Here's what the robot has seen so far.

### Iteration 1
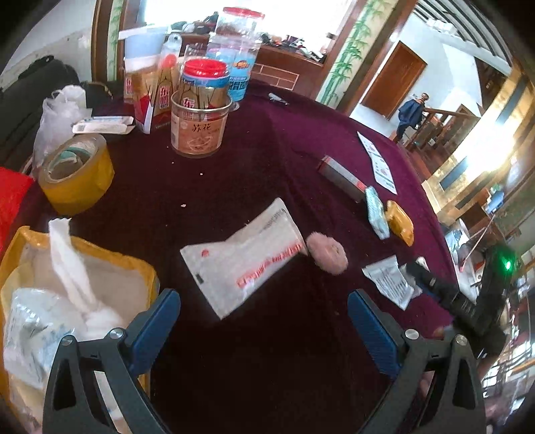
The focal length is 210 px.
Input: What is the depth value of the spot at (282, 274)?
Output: 21.9 centimeters.

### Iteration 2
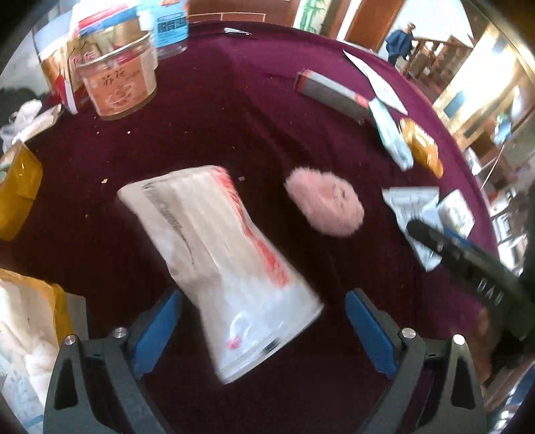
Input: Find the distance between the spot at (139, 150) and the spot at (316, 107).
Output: 19.0 centimeters.
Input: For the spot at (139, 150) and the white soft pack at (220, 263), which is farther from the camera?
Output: The spot at (139, 150).
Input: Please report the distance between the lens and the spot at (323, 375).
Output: 10.7 centimeters.
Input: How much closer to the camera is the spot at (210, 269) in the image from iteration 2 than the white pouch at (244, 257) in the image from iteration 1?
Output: 9.4 centimeters.
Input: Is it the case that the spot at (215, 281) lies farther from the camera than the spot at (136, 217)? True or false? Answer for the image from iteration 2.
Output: False.

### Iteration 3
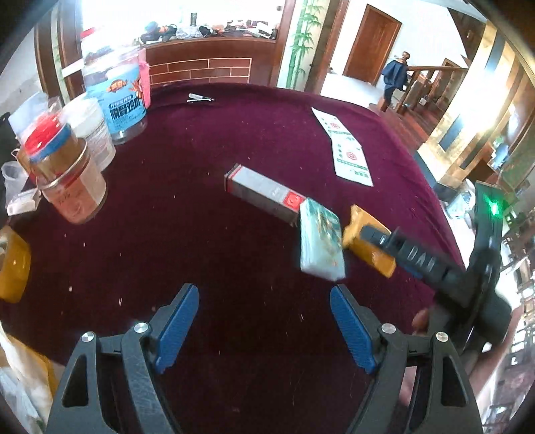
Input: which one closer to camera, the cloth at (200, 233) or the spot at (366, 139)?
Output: The cloth at (200, 233).
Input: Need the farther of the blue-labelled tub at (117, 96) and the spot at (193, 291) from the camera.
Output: The blue-labelled tub at (117, 96).
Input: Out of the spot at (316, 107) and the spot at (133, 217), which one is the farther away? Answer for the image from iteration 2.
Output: The spot at (316, 107).
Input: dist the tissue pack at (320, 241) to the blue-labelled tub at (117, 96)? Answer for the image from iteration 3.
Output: 35.1 centimeters.
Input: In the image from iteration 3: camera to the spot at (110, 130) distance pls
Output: 23.6 centimeters.
